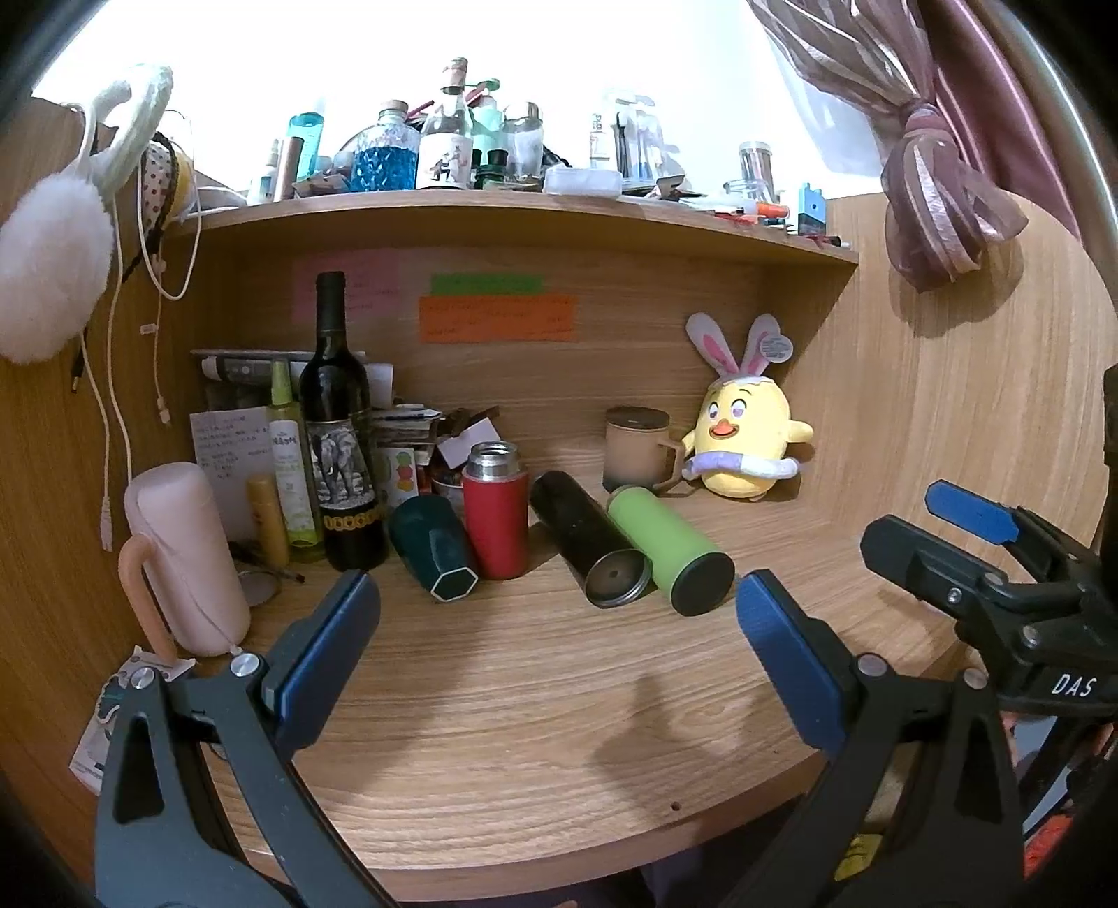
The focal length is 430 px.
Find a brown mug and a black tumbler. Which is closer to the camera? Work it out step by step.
Brown mug: at (638, 448), depth ≈ 55.9 cm
Black tumbler: at (584, 542), depth ≈ 38.1 cm
Depths: 38.1 < 55.9
Answer: black tumbler
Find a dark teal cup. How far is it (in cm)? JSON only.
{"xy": [435, 552], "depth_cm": 36.0}
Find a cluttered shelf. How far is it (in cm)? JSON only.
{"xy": [525, 210], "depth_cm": 32.7}
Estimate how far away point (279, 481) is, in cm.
37.6
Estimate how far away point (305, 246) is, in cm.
40.2
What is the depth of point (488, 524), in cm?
38.5
